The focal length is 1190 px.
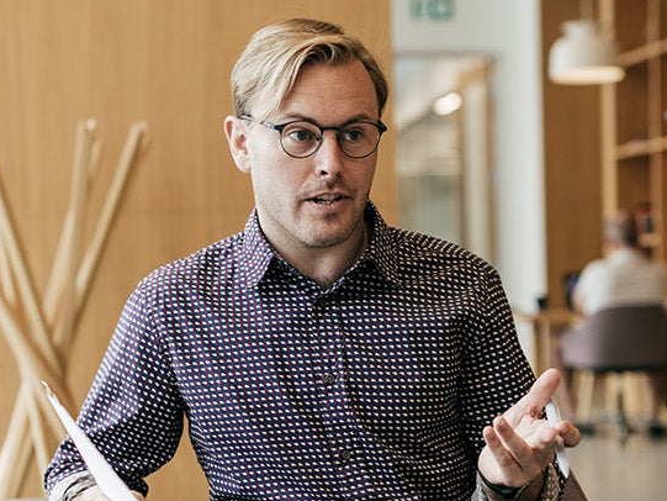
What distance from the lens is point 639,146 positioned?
742 cm

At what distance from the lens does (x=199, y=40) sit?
9.91 feet

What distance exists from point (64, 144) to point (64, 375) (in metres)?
0.60

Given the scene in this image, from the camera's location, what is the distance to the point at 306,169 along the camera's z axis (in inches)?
66.5

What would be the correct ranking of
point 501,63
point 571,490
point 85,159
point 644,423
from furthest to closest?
1. point 501,63
2. point 644,423
3. point 85,159
4. point 571,490

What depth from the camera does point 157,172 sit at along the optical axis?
3.04m

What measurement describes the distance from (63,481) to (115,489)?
36 cm

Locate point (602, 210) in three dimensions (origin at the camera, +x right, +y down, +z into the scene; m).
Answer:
(1.98, -0.30, 8.72)

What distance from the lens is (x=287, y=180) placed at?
5.59 ft

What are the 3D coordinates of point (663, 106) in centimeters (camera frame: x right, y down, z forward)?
(203, -88, 725)

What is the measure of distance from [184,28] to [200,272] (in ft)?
4.21

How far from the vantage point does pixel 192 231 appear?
3.06 m

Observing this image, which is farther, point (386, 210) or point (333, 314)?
point (386, 210)

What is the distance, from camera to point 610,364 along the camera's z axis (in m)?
6.60

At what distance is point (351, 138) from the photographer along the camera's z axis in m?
1.71

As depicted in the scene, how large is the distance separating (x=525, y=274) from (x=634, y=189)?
4.20 feet

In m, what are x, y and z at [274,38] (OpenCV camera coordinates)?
(-0.09, -0.31, 1.74)

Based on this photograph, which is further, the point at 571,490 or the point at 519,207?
the point at 519,207

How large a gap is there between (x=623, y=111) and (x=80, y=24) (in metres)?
5.37

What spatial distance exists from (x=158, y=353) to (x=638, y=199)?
642cm

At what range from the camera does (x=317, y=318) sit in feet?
5.94

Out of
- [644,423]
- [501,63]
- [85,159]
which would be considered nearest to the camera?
[85,159]

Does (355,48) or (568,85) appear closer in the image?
(355,48)
